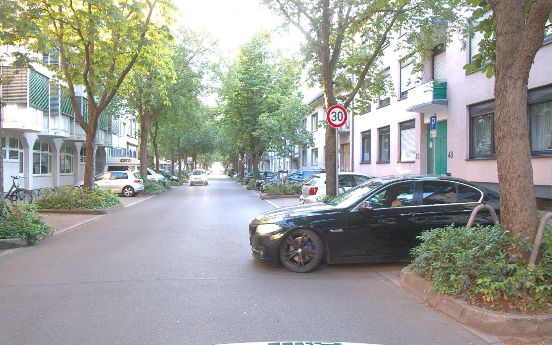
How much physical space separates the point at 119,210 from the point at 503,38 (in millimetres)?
16596

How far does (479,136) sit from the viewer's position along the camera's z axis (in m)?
17.4

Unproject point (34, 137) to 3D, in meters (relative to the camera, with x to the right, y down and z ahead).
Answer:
(-14.35, -1.78, 27.07)

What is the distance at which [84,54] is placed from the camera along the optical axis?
16194mm

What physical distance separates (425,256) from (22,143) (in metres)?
26.1

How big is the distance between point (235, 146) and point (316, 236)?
56067 mm

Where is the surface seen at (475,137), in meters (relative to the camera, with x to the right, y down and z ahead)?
(7.25, -1.13, 17.21)

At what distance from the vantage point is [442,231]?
6084mm

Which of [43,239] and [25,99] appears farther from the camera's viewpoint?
[25,99]

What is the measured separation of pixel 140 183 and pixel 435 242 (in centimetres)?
2468

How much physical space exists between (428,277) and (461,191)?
8.51 ft

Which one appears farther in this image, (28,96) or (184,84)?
(184,84)

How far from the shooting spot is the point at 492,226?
5.71 m

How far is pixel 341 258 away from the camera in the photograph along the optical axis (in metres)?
7.22

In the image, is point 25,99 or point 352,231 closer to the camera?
point 352,231

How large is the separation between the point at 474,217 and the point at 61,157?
1202 inches

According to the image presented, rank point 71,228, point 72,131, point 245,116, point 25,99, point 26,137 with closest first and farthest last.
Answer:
point 71,228, point 25,99, point 26,137, point 72,131, point 245,116

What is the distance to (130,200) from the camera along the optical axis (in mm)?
25471

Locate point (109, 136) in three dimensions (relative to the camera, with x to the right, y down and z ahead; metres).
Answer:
(-15.52, -2.86, 42.03)

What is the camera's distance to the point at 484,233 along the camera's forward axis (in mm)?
5795

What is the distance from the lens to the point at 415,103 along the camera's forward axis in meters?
20.2

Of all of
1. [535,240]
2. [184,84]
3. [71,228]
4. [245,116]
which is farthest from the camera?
[245,116]

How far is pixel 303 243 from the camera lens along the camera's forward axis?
7.11 m
